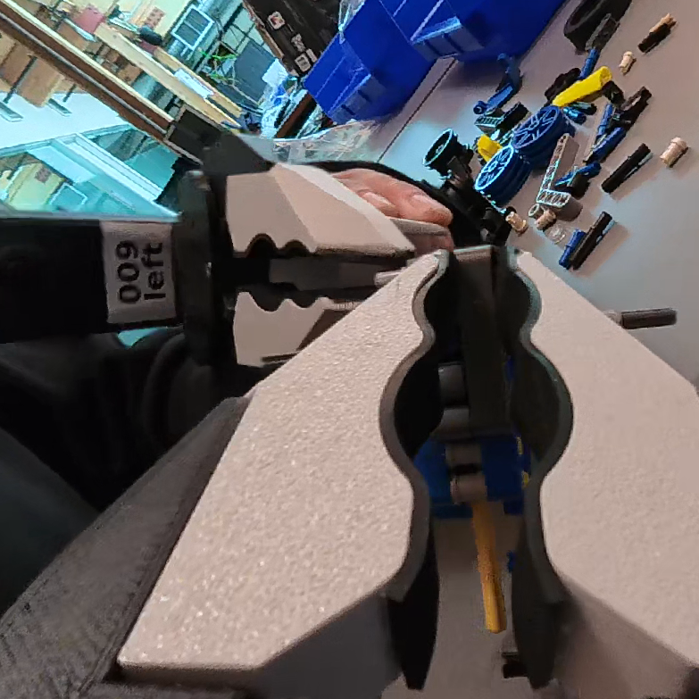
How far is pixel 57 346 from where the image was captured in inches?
18.18

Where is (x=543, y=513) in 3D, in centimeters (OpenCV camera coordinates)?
(2.1, 1.8, 7.6)

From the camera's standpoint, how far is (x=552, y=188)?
0.314 m

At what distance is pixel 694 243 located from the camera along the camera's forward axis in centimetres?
21.2

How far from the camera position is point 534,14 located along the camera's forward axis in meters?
0.507

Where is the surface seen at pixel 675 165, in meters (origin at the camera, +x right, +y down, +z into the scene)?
(0.121, -0.069, 0.248)

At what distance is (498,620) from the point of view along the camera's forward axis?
14.5cm

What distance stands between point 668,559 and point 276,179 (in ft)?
0.544

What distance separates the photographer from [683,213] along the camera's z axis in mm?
226

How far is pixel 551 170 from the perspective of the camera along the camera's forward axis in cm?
32.5

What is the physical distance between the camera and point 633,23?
1.202 ft

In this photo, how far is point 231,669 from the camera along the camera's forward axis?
0.220 feet

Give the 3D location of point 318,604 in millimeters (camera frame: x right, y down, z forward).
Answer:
(-2, 24, 71)
